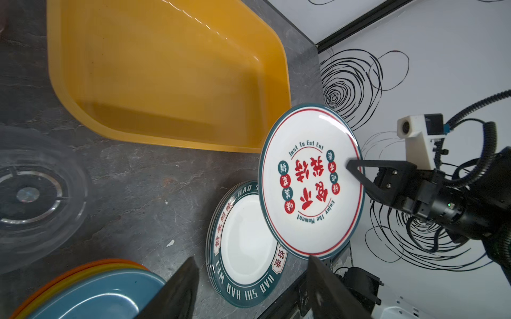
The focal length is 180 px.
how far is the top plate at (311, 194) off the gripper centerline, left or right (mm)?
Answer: right 87
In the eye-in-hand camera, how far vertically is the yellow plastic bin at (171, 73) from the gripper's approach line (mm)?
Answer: up 79
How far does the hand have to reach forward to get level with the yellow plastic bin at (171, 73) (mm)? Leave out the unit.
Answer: 244
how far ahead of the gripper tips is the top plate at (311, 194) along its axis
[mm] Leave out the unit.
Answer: 148
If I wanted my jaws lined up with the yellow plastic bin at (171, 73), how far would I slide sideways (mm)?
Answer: left 123
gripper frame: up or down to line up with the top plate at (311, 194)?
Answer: down
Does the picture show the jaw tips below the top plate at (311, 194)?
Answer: yes
